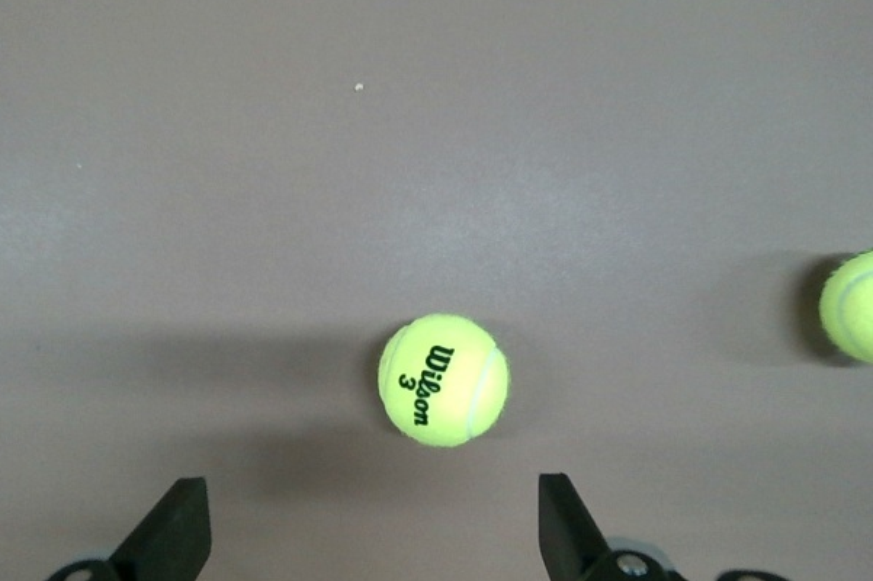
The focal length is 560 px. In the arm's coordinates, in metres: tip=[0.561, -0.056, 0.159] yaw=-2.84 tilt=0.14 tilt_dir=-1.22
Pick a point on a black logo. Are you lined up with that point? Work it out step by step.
Black logo: pixel (423, 387)
Going straight down, the gripper lands at: (389, 409)
Offset right in the image ≈ 0.017 m
Offset up in the image ≈ 0.013 m
Image right, in the arm's axes = (cos(yaw), sin(yaw)) = (cos(-2.84), sin(-2.84)) = (-0.955, -0.297)
Image up, in the arm's axes = (-sin(yaw), cos(yaw)) = (0.297, -0.955)
Move = offset right × image right + offset up × image up = 0.017 × (-0.955, -0.297) + 0.013 × (0.297, -0.955) = (-0.012, -0.017) m
Target = tip + move = (0.561, -0.056) + (-0.012, -0.017) = (0.549, -0.073) m
Length of the move = √((-0.012)² + (-0.017)²) = 0.021 m
Lined up (within 0.02 m)? 0.021 ≥ 0.02, so no
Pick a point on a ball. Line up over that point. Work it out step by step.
Ball: pixel (442, 365)
Going straight down, the gripper lands at: (389, 409)
Offset right in the image ≈ 0.026 m
Offset up in the image ≈ 0.022 m
Image right, in the arm's axes = (cos(yaw), sin(yaw)) = (cos(-2.84), sin(-2.84)) = (-0.955, -0.297)
Image up, in the arm's axes = (-sin(yaw), cos(yaw)) = (0.297, -0.955)
Move = offset right × image right + offset up × image up = 0.026 × (-0.955, -0.297) + 0.022 × (0.297, -0.955) = (-0.018, -0.029) m
Target = tip + move = (0.561, -0.056) + (-0.018, -0.029) = (0.543, -0.085) m
Length of the move = √((-0.018)² + (-0.029)²) = 0.034 m
Lined up already (within 0.02 m)? 0.034 ≥ 0.02, so no
